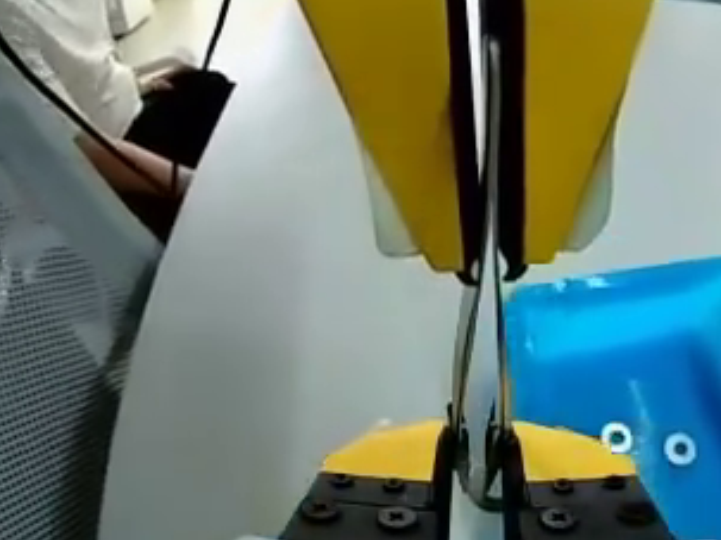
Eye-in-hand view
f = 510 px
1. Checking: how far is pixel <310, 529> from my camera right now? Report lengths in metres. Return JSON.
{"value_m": 0.072}
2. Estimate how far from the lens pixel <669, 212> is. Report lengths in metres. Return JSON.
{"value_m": 0.285}
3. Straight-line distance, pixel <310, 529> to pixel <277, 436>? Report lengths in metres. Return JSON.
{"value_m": 0.158}
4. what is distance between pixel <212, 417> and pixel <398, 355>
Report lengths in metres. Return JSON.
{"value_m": 0.097}
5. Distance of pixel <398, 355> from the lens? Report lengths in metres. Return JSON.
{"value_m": 0.244}
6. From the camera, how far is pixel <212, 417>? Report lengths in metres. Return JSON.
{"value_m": 0.232}
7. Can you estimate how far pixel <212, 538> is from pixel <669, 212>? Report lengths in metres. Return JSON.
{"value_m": 0.323}
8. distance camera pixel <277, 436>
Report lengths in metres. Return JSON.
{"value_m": 0.223}
